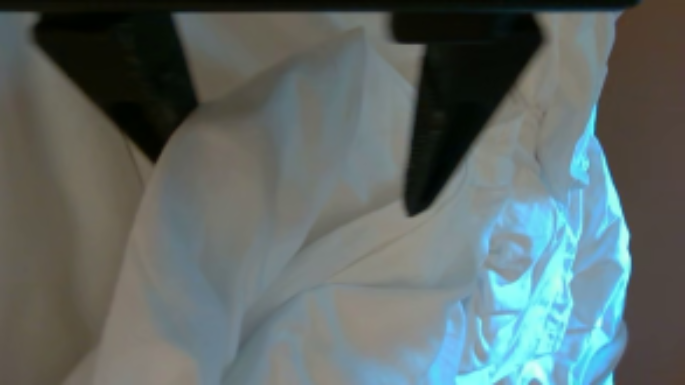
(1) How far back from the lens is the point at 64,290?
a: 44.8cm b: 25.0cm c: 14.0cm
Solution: c
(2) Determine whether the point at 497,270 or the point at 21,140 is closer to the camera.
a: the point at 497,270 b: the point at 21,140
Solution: b
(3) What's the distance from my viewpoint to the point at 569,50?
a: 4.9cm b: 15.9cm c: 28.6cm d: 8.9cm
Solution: c
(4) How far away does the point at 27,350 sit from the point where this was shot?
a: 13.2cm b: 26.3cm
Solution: a
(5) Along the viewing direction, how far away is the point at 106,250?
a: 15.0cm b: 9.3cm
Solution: a
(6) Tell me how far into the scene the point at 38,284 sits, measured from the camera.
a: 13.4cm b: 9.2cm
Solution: a
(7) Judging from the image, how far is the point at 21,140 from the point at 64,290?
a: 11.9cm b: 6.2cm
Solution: b
